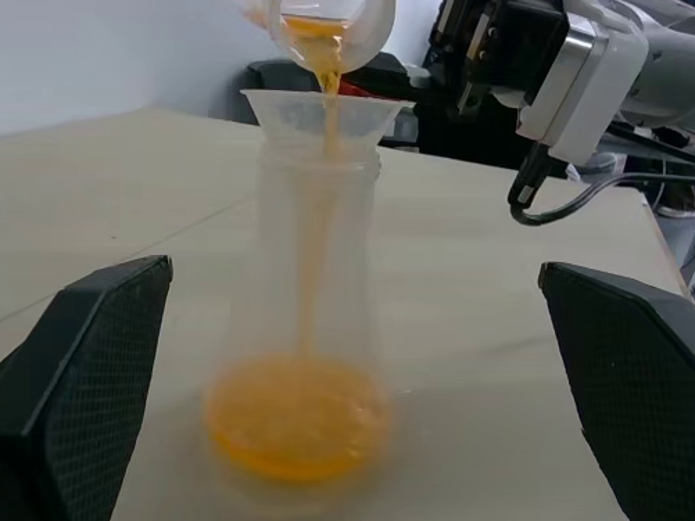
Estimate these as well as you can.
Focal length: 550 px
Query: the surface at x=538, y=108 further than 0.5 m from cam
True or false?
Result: False.
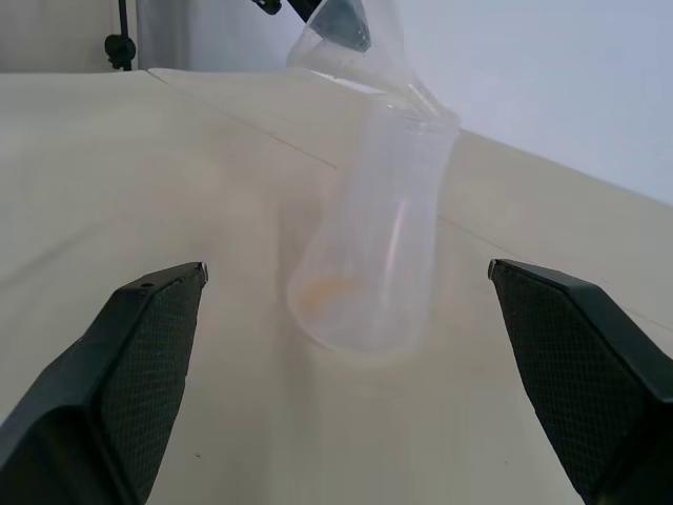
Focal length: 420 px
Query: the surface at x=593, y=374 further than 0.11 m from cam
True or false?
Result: False.
